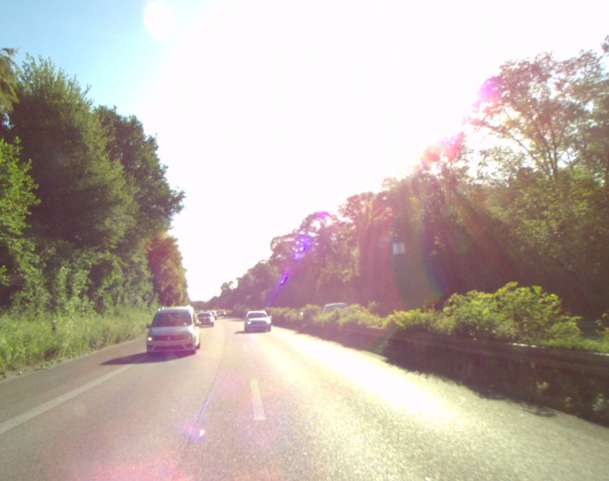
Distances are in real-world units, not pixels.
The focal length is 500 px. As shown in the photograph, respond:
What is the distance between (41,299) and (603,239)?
106ft

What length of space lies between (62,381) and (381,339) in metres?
11.0

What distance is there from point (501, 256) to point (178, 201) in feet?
106

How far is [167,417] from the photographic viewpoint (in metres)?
7.56

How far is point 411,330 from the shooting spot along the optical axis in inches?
548

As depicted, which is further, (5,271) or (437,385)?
(5,271)

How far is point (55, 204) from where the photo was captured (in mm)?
31136

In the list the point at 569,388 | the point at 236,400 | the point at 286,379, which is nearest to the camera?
the point at 569,388

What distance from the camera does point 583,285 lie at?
33.5 metres

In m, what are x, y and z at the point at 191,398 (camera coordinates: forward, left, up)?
(9.34, 2.25, -3.08)

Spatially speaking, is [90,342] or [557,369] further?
[90,342]

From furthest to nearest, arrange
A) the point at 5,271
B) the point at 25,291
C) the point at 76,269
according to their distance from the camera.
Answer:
the point at 76,269 → the point at 25,291 → the point at 5,271

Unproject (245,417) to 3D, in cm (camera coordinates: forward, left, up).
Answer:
(751, 95, -277)

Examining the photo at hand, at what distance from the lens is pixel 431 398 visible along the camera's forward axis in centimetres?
879

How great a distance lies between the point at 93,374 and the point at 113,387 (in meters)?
3.01

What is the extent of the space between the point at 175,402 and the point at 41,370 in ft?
27.3

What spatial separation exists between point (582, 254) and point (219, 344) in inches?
878

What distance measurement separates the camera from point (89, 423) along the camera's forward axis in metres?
7.21

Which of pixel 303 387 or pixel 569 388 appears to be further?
pixel 303 387

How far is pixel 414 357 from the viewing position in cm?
1363

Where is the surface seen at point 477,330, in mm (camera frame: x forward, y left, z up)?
(10988, -3637, -2003)

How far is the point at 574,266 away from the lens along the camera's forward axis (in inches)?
1318

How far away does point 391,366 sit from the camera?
520 inches
